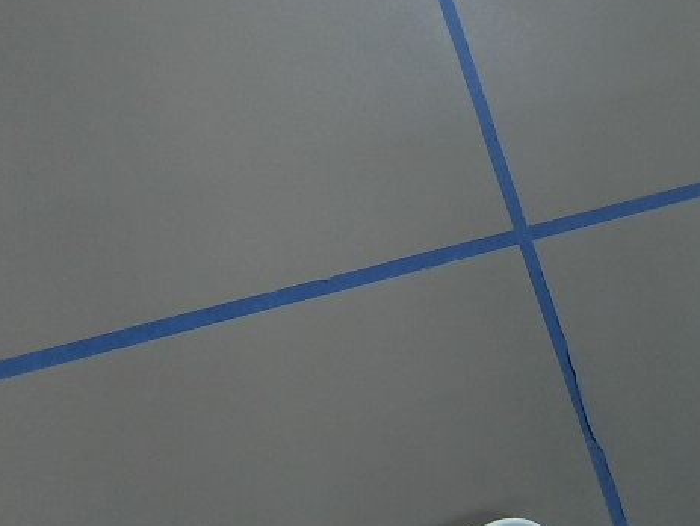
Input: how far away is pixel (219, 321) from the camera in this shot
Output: Close to 40.5 cm.
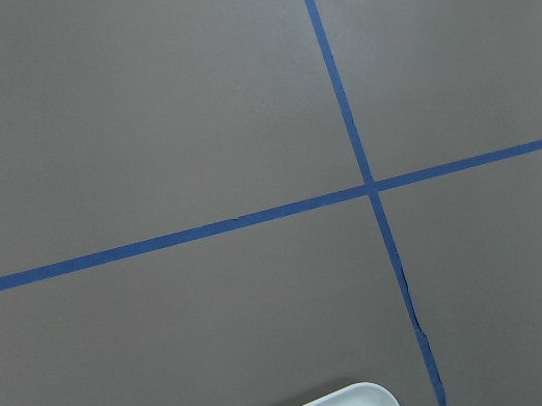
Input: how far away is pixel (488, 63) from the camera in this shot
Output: Close to 52.3 cm.
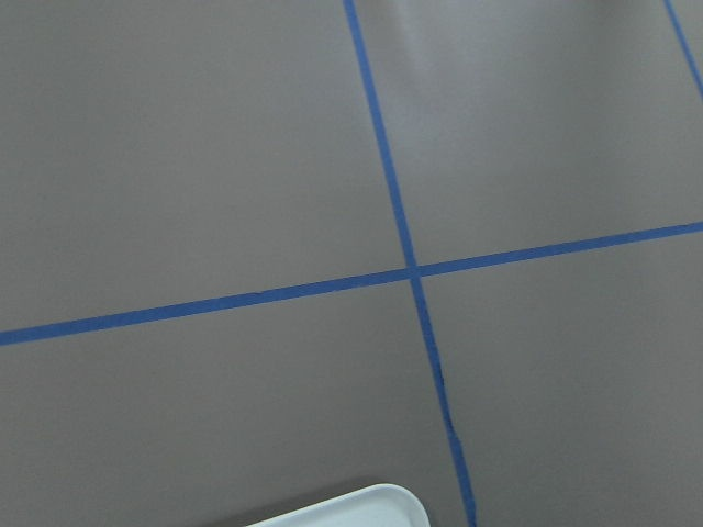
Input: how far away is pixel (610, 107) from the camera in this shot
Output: Close to 53.7 cm.
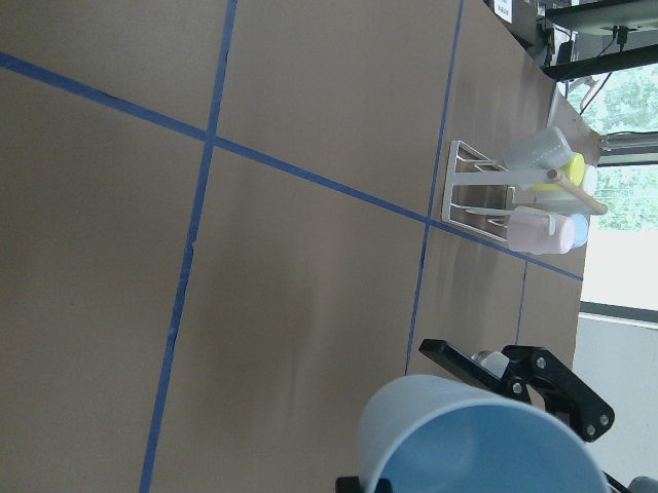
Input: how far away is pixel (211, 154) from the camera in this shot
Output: Close to 45.9 cm.
